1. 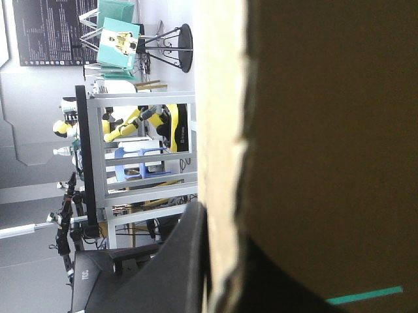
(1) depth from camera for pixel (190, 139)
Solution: Pixel (190, 139) sits about 10 ft away.
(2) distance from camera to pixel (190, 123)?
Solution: Close to 10 ft.
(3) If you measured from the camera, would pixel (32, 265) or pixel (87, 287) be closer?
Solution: Pixel (87, 287), by the look of it.
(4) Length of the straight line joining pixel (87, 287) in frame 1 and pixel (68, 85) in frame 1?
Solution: Somewhere around 14 ft.
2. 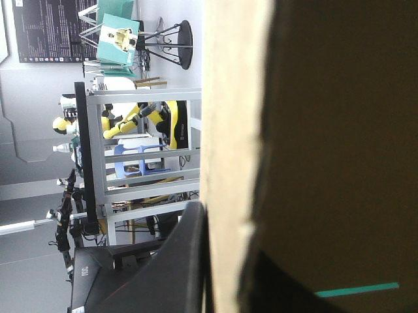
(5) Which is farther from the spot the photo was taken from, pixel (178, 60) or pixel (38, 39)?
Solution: I'd go with pixel (38, 39).
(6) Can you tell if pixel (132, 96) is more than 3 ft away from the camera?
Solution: yes
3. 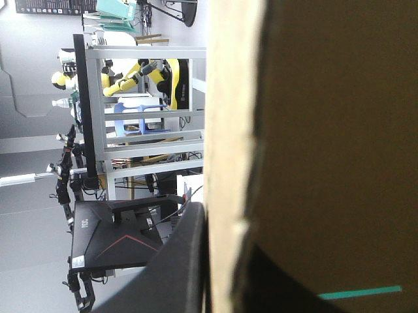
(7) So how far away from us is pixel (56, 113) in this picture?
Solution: It's about 17 ft away.
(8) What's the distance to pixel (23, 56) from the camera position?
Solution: 15 ft or so.
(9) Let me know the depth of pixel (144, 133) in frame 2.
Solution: Maybe 14 ft.
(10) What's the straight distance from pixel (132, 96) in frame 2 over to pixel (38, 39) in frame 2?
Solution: My estimate is 13 ft.
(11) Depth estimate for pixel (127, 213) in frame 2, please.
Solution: It's 6 ft away.
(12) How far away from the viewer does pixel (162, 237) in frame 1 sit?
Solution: Depth: 7 ft.
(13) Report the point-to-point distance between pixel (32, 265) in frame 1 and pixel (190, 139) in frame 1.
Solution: Just about 8 ft.
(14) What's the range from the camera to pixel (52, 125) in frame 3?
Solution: Maybe 17 ft.
